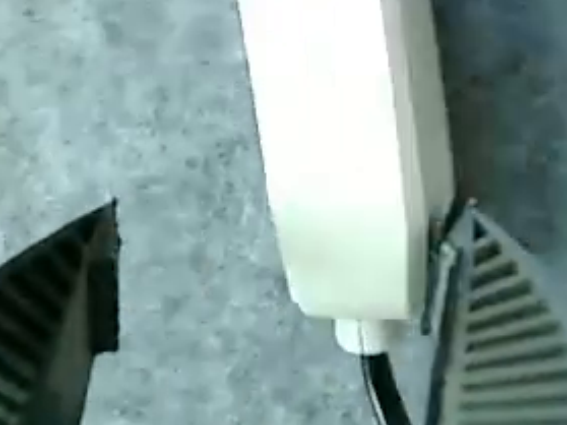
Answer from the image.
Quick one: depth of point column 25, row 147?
It's roughly 0.159m from the lens.
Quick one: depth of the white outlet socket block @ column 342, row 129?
It's roughly 0.128m from the lens.
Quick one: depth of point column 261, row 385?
It's roughly 0.164m from the lens.
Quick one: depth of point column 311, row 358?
It's roughly 0.161m from the lens.
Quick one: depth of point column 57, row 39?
It's roughly 0.151m from the lens.
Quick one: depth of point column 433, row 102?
It's roughly 0.135m from the lens.
